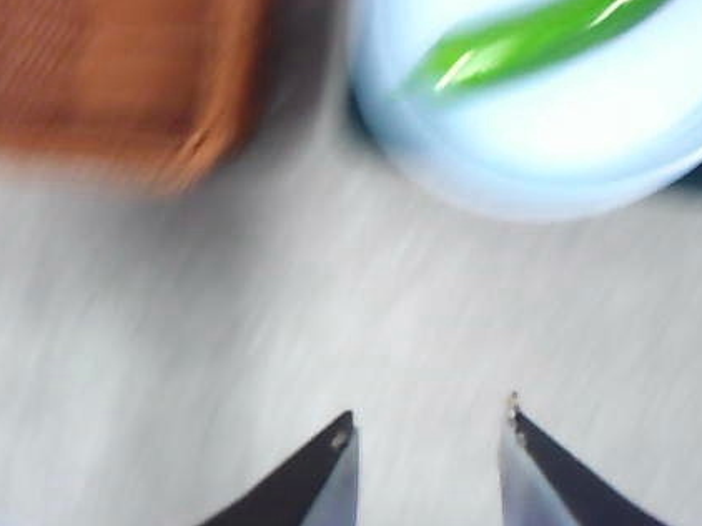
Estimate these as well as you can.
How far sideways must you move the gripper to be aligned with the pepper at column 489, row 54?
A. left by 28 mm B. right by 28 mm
B
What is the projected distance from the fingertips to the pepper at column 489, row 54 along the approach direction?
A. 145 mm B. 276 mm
B
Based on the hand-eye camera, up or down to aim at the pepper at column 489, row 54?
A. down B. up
B
